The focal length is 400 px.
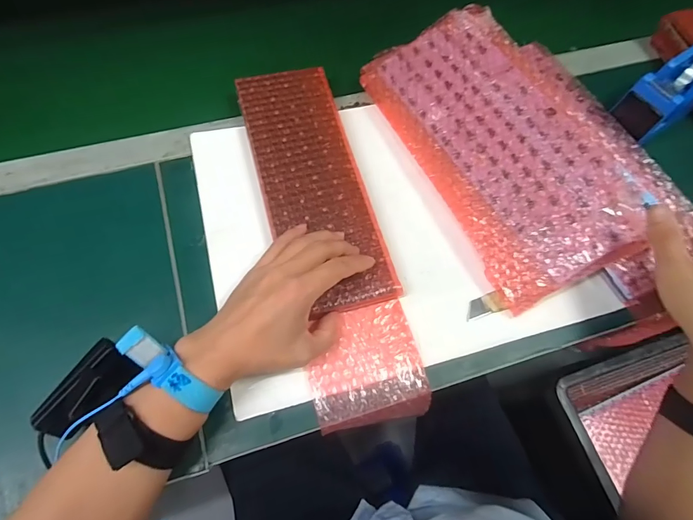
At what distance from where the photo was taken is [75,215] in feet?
1.277

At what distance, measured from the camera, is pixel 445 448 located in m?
0.646

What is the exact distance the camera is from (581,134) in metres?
0.406

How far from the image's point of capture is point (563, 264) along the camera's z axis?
369 mm

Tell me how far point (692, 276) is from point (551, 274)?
0.097m

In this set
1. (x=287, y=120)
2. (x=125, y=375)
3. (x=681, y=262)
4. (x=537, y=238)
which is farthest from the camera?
(x=287, y=120)

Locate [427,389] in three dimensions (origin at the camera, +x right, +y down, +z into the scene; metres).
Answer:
(0.069, 0.111, 0.347)

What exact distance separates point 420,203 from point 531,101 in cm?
15.8

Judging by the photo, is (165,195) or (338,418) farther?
(165,195)

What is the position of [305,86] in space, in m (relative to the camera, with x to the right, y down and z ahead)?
(-0.046, -0.193, 0.447)

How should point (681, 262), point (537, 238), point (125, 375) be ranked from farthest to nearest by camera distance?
point (537, 238)
point (681, 262)
point (125, 375)

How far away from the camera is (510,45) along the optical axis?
450 millimetres

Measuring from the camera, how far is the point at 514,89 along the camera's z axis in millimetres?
436

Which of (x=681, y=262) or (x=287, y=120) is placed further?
(x=287, y=120)

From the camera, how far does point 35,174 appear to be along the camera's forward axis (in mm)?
408

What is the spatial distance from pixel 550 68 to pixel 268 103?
34.1 cm

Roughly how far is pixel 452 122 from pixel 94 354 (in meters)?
0.395

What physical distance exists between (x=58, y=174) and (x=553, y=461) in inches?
32.86

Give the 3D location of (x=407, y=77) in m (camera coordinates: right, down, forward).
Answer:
(0.069, -0.208, 0.460)

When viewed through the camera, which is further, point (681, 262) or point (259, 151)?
point (259, 151)

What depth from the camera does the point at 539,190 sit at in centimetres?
39.7

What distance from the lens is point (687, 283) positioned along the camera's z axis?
1.035 feet

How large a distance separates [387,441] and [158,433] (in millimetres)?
833
